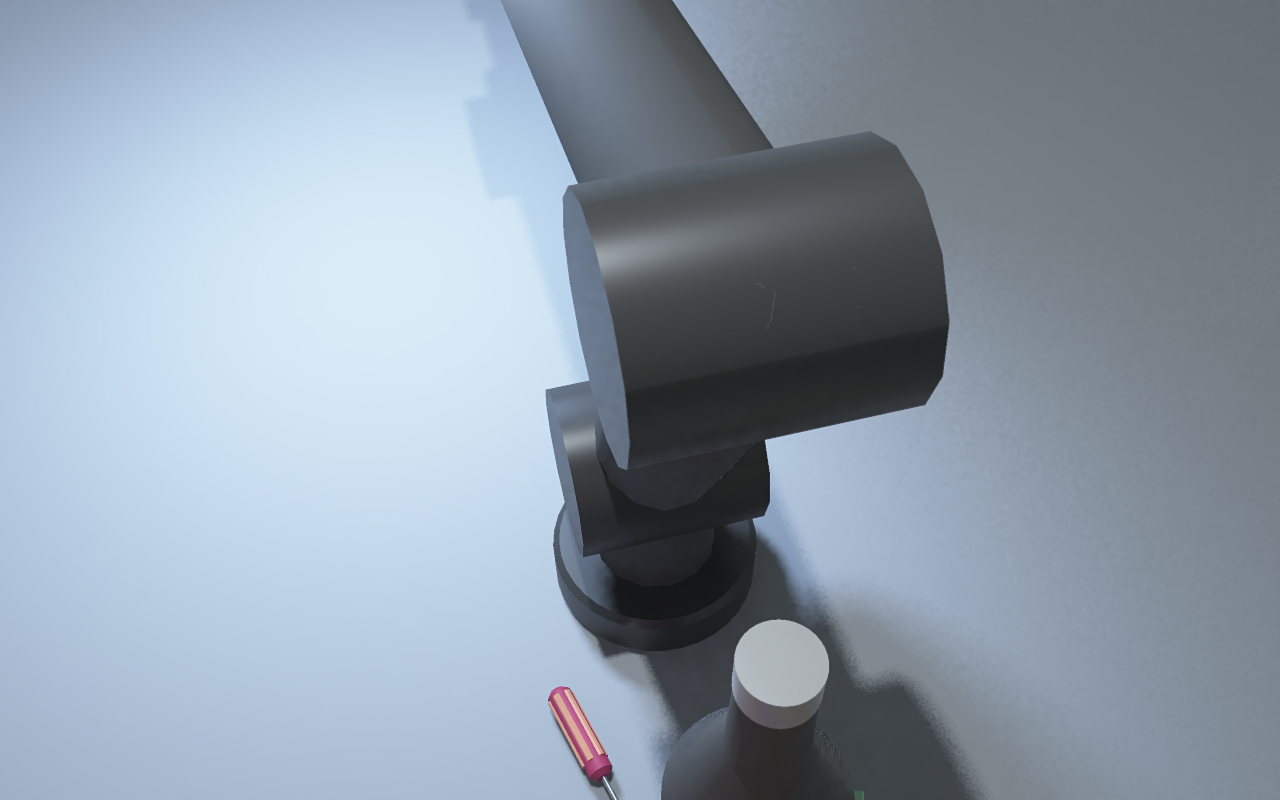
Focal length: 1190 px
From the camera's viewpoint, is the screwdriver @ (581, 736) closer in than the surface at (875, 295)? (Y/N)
N
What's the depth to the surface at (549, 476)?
The depth is 0.789 m.
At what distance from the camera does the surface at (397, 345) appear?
That's 0.863 m.
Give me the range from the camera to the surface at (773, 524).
0.764 m from the camera.
